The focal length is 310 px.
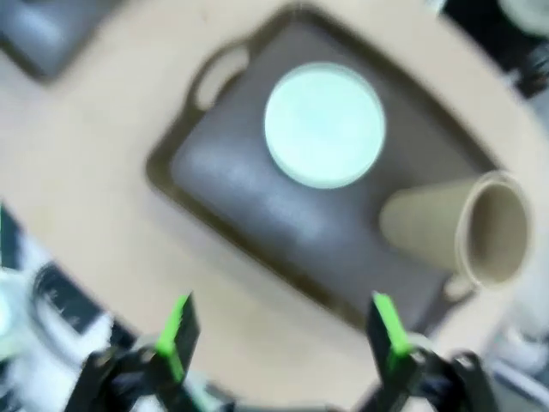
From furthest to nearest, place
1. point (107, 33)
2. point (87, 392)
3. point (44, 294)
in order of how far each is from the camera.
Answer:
point (44, 294) → point (107, 33) → point (87, 392)

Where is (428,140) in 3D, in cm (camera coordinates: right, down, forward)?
(18.3, -8.9, 34.3)

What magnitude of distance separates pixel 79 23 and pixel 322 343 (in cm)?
51.6

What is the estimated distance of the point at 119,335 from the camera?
0.433 meters

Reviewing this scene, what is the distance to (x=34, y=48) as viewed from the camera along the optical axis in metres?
0.288

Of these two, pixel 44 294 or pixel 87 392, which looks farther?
pixel 44 294

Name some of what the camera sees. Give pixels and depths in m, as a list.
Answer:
- bowl (325, 124): 0.298 m

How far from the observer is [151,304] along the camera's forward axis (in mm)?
325

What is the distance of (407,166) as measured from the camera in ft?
1.120

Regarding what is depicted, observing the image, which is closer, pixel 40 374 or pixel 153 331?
pixel 153 331

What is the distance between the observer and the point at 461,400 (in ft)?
0.229

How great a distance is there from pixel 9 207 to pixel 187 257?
0.263 metres

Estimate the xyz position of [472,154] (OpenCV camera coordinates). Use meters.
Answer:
(0.251, -0.076, 0.346)

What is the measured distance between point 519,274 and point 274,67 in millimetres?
317

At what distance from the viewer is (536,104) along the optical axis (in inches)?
51.23

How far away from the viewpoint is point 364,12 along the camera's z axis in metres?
0.335

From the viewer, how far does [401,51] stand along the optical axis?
34.0cm

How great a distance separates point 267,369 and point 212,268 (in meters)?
0.141
